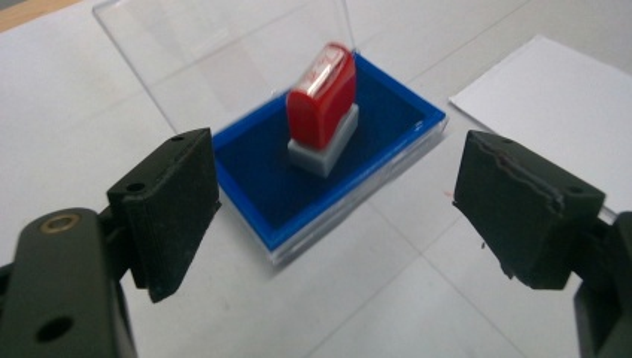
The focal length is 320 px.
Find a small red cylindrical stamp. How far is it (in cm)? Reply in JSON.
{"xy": [321, 97], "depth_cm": 15.5}
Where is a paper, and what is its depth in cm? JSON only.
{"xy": [552, 97], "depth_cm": 21.6}
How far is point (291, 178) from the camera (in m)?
0.18
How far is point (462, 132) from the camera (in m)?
0.21
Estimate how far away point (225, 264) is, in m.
0.17
